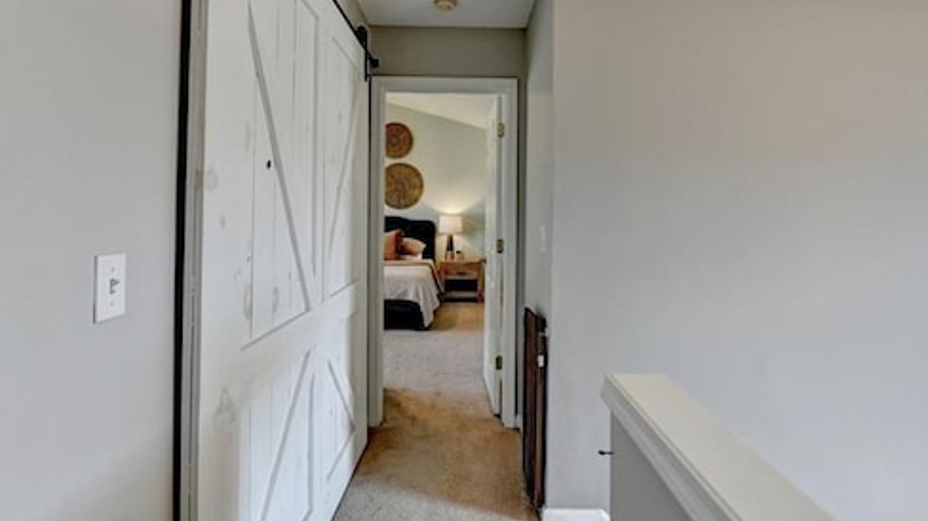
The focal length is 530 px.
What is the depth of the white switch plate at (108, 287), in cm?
89.3
